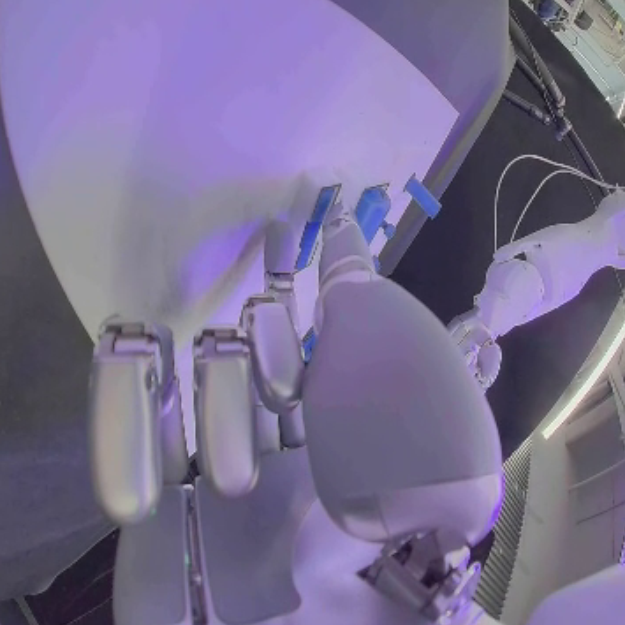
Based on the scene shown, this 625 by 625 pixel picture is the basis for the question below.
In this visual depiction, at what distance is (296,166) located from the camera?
0.343ft

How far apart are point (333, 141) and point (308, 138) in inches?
0.79

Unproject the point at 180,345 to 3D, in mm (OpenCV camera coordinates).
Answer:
(-76, 16, 124)

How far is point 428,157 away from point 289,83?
0.258 metres

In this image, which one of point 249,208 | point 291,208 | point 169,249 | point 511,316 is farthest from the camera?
point 511,316

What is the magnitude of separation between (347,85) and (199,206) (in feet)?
0.262

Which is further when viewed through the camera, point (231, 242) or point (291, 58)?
point (231, 242)

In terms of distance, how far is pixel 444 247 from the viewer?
2.376 feet

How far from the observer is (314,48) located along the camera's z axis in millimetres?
66

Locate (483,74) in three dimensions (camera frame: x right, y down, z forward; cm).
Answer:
(24.5, -27.4, 21.9)

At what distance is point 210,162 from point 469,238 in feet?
2.678

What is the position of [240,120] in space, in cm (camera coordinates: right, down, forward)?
(-2.5, -5.2, 6.8)

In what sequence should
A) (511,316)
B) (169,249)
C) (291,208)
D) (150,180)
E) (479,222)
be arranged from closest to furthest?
(150,180), (169,249), (291,208), (511,316), (479,222)

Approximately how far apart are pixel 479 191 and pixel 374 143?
26.40 inches

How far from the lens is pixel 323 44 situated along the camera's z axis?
0.067m

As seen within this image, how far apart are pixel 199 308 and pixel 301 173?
7.8 cm

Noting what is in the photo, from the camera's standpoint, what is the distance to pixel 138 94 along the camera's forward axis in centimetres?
4.0

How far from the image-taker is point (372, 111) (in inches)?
4.59

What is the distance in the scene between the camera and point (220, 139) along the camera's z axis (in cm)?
6.8

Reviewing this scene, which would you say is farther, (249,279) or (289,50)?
(249,279)

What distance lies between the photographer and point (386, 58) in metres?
0.094

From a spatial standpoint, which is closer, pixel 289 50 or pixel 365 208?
pixel 289 50

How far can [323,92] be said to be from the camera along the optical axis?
3.32 inches
